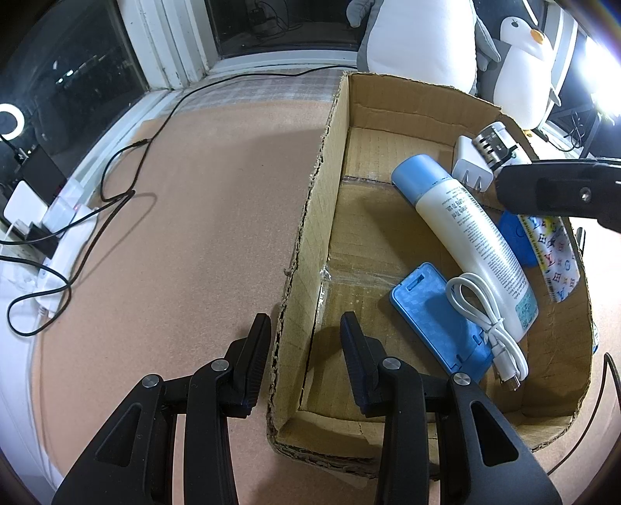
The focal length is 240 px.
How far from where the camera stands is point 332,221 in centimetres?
16.0

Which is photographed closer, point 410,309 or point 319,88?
point 410,309

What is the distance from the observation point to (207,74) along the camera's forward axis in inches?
13.51

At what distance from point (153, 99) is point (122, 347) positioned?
423mm

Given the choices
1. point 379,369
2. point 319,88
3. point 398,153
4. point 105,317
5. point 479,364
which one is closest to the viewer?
point 379,369

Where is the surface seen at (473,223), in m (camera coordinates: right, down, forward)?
(0.102, -0.021, 0.118)

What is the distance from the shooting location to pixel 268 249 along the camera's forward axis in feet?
0.521

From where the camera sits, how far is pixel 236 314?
0.461 ft

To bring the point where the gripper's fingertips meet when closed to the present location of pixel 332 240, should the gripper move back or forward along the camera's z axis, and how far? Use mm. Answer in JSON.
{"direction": "forward", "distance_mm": 24}

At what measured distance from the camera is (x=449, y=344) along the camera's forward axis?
109 mm

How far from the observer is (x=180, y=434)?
10.7cm

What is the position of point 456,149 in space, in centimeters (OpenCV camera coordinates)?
(13.3, -9.6, 16.4)

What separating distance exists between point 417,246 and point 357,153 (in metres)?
0.096

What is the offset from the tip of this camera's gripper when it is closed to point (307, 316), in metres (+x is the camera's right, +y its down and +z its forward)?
(0.001, -0.008, -0.022)

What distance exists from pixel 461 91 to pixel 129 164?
38.4 cm

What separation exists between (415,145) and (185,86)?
436 mm

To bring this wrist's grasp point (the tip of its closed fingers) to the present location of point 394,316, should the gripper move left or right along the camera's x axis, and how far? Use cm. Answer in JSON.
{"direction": "right", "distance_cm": 5.1}

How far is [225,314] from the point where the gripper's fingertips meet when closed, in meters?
0.051

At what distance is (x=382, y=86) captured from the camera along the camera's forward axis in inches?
6.58

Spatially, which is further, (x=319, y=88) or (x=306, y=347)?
(x=319, y=88)

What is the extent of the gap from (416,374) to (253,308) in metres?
0.102

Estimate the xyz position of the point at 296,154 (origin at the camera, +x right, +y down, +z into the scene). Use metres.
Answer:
(-0.008, -0.093, 0.200)

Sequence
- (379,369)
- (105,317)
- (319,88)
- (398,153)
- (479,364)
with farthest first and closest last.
(319,88), (398,153), (105,317), (479,364), (379,369)

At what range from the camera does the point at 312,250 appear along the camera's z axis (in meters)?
0.107

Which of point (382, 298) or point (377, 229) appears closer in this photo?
point (382, 298)

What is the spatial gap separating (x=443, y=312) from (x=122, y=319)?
0.735ft

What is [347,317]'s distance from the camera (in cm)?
11.3
